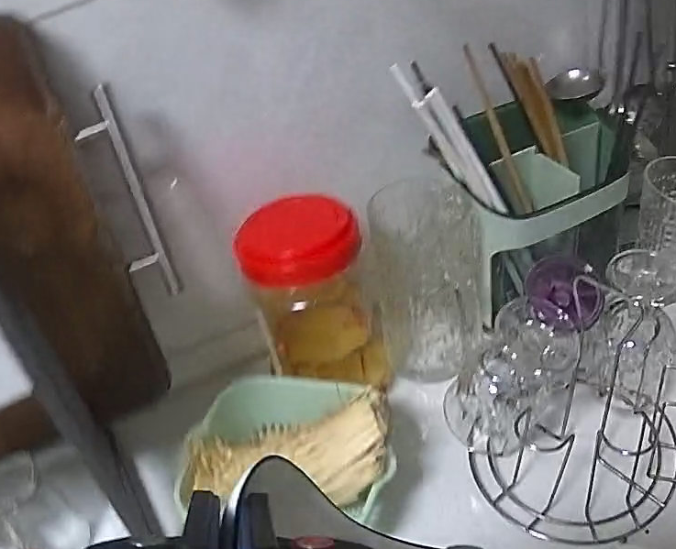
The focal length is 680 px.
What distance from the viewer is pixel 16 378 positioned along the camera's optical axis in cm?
33.8

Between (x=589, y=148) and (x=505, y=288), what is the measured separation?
0.501ft

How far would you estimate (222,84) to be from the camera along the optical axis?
1.564 ft

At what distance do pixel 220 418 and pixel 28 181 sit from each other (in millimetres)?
221

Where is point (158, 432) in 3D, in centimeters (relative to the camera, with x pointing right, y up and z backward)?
(-15.4, -13.5, -56.8)

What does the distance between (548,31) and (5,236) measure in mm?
481

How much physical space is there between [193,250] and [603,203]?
0.337 meters

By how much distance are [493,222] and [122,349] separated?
0.944 feet

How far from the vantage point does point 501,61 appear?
50.5 cm

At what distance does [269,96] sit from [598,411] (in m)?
0.353

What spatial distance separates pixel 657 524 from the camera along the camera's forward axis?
17.19 inches

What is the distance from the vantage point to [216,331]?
588mm

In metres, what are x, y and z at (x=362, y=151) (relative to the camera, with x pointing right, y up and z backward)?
(0.021, 0.100, -0.558)

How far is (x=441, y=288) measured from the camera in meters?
0.505

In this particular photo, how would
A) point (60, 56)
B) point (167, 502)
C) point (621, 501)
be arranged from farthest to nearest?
point (167, 502) → point (621, 501) → point (60, 56)

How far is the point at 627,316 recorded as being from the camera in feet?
1.530

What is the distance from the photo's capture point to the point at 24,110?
1.287 ft

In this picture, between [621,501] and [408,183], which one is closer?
[621,501]

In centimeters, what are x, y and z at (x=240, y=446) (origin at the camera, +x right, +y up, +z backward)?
(-7.0, -12.5, -48.9)

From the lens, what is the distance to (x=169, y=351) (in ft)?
1.893

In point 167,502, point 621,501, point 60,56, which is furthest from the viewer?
point 167,502

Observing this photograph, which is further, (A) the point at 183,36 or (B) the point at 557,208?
(B) the point at 557,208

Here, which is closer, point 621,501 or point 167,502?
point 621,501
